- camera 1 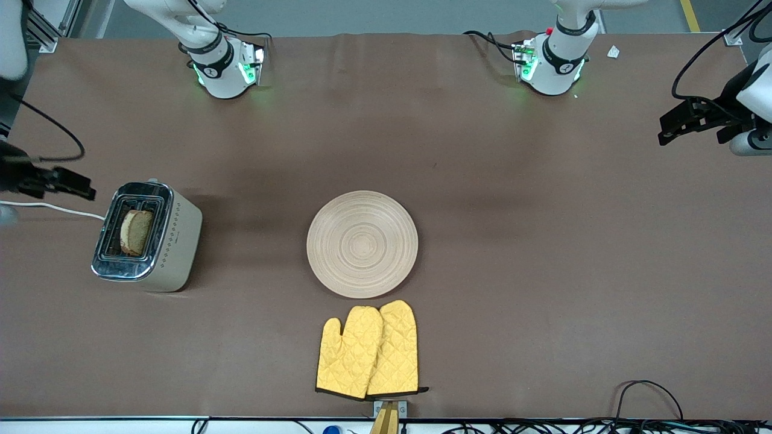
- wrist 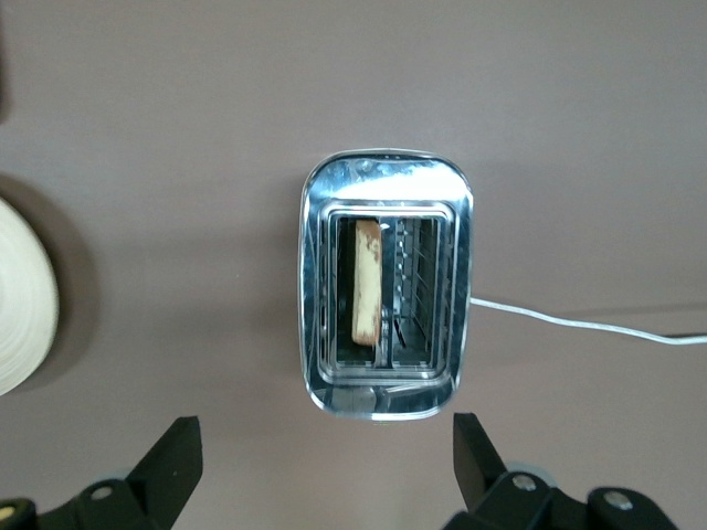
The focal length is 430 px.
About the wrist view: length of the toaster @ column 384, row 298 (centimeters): 25
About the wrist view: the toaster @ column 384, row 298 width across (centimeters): 16
